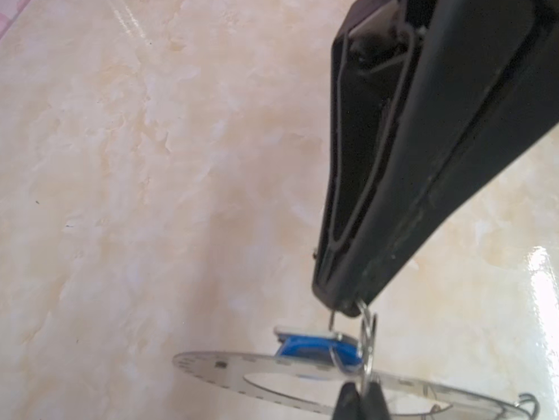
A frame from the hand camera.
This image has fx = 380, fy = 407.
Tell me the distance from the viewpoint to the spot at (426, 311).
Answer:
Roughly 266mm.
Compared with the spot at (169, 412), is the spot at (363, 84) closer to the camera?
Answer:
yes
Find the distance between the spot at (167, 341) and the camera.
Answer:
It's 310mm away.
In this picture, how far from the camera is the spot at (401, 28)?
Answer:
Its depth is about 82mm.
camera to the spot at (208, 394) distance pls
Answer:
Its depth is about 285mm.
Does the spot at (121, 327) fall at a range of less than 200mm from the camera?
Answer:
no
